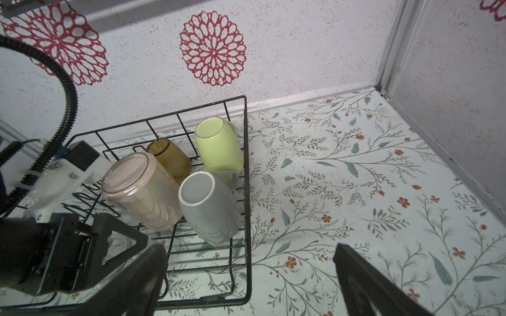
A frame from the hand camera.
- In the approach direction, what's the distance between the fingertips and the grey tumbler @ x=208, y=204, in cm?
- 11.5 cm
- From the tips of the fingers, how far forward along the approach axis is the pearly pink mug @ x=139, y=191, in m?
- 0.141 m
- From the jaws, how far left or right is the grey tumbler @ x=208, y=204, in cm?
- left by 5.3 cm
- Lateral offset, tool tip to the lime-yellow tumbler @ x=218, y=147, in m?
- left by 0.053 m
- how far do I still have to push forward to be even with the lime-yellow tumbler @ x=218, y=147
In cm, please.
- 22.1 cm
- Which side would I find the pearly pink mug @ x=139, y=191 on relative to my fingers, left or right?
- left
